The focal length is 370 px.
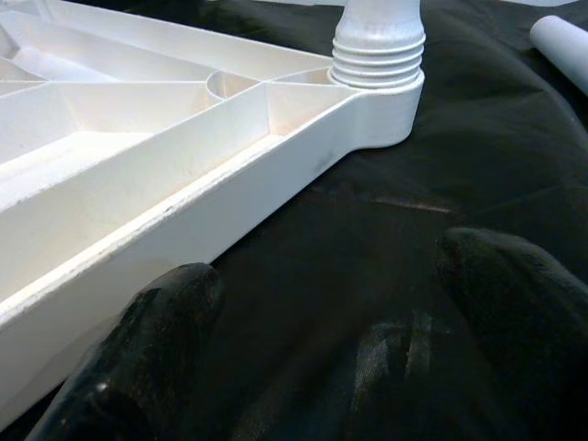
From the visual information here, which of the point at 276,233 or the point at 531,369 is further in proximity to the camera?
the point at 276,233

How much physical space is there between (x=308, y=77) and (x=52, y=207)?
15.4cm

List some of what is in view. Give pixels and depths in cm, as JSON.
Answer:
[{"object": "screwed-in leg", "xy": [376, 41], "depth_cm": 18.2}]

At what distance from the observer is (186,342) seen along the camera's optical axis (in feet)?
0.25

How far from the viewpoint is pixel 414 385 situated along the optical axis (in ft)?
0.38

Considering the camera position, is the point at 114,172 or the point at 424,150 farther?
the point at 424,150

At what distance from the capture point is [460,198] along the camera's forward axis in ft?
0.60

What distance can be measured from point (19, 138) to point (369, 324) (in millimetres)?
217

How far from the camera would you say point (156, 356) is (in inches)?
2.57

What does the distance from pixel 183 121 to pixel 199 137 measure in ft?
0.04

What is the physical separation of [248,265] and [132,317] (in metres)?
0.08

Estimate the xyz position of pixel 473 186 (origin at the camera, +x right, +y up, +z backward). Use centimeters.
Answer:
(9.1, 1.7, -18.9)

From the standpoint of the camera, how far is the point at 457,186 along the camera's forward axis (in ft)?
0.62

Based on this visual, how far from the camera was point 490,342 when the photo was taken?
7.8cm

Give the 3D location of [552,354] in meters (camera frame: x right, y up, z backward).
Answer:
(0.044, -0.023, -0.063)

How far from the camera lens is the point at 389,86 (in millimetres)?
192

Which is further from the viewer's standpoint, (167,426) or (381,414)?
(381,414)

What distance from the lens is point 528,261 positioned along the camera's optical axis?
74 mm
